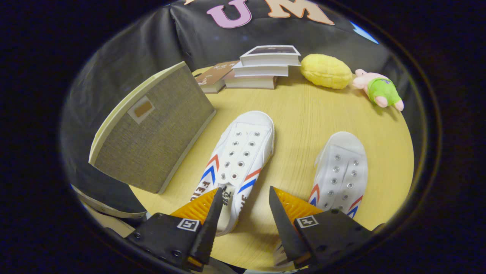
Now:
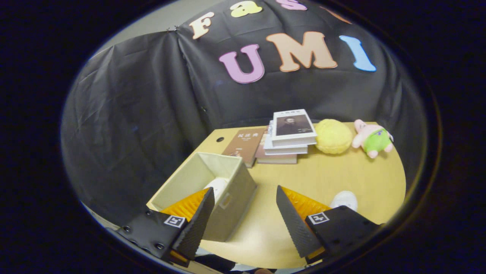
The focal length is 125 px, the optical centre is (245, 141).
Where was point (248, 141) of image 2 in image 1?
[222, 69]
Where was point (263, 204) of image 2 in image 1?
[217, 134]
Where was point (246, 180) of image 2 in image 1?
[192, 93]
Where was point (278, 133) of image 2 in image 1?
[251, 53]
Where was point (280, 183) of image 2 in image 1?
[247, 108]
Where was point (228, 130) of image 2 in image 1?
[209, 67]
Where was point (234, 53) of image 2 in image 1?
[221, 6]
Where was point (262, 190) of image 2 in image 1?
[222, 116]
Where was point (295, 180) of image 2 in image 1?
[268, 106]
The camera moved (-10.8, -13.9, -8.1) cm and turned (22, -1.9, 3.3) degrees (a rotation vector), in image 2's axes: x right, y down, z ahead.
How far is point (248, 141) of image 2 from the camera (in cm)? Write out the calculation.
Match in image 1: (222, 69)
Lens distortion: too large to triangulate
Depth ≈ 60.3 cm
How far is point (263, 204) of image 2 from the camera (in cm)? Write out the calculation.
Match in image 1: (217, 134)
Lens distortion: too large to triangulate
Depth ≈ 34.3 cm
